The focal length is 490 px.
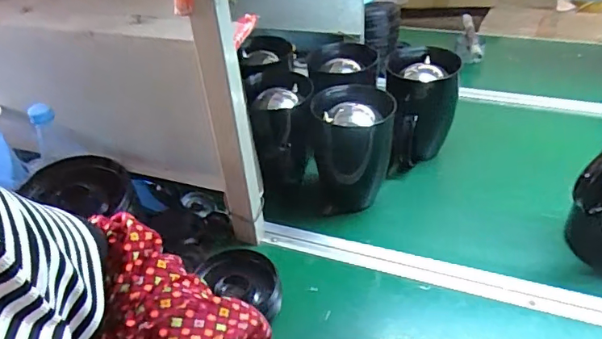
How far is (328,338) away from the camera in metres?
0.644

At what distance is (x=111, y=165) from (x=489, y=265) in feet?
1.824

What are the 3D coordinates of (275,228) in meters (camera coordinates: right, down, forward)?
(-0.041, 0.096, 0.792)

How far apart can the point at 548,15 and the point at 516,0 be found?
172mm

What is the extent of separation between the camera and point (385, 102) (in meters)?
0.773

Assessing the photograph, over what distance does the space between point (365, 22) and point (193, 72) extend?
0.641 meters

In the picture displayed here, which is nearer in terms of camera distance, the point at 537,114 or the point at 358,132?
the point at 358,132

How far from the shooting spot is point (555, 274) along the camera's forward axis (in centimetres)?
69.6

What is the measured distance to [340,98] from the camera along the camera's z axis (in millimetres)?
782

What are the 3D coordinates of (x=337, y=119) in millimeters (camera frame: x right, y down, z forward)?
(58, -80, 775)

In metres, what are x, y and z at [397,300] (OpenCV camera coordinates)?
(0.134, 0.183, 0.683)

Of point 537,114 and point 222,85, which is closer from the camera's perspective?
point 222,85

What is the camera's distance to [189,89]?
0.675 metres

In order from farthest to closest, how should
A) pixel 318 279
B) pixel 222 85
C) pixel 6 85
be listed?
pixel 6 85 → pixel 318 279 → pixel 222 85

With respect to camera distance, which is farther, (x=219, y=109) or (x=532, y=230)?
(x=532, y=230)

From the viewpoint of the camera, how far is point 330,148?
796 mm

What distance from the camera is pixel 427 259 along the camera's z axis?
730 millimetres

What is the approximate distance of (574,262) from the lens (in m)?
0.708

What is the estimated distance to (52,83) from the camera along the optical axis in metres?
0.791

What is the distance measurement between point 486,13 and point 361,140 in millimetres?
1327

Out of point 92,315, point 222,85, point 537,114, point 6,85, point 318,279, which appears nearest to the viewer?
point 92,315

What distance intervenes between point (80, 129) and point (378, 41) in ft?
2.378

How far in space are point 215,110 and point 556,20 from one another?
1.421 metres
